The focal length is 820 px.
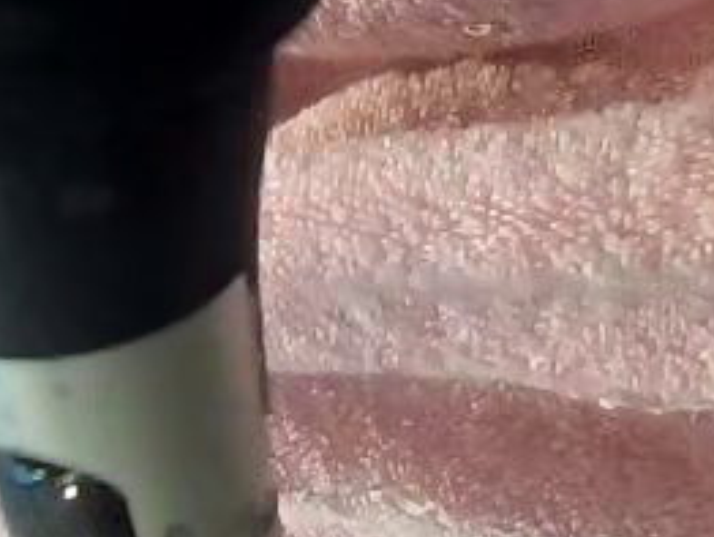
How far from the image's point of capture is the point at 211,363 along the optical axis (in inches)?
2.66

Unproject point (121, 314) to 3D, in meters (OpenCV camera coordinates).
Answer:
(-0.017, 0.003, 0.060)

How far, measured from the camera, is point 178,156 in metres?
0.055

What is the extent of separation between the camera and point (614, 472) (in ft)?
0.507

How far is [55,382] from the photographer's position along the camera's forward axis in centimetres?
6.2

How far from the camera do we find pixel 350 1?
0.110 meters

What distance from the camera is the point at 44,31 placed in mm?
46

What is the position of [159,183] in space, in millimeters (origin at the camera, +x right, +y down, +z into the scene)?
(-13, -6, 55)

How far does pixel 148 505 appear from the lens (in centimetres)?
7.2

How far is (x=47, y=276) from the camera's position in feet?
0.185

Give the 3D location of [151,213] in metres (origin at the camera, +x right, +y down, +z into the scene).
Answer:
(-0.014, -0.004, 0.056)

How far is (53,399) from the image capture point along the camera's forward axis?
0.208 feet
